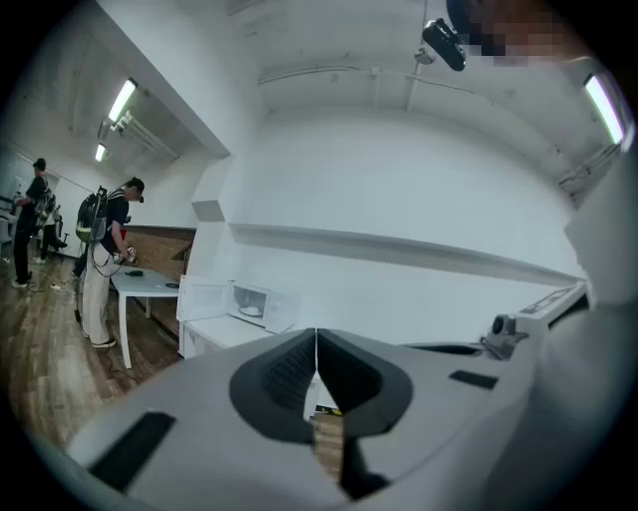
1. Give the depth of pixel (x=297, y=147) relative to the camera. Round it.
Pixel (x=297, y=147) sits about 128 cm away.
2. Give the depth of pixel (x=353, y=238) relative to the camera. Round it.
Pixel (x=353, y=238) sits about 112 cm away.
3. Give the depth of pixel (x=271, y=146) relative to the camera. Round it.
Pixel (x=271, y=146) sits about 135 cm away.
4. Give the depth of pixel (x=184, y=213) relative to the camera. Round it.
Pixel (x=184, y=213) sits about 150 cm away.
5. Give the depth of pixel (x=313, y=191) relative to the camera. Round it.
Pixel (x=313, y=191) sits about 114 cm away.
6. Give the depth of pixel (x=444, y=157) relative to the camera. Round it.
Pixel (x=444, y=157) sits about 100 cm away.
